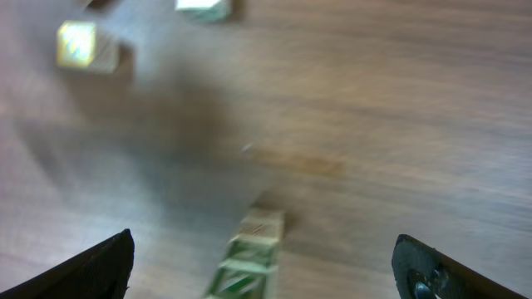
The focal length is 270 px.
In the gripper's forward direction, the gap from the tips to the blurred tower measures 5 centimetres.
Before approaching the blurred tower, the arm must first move 1 centimetre to the left and 6 centimetres down.
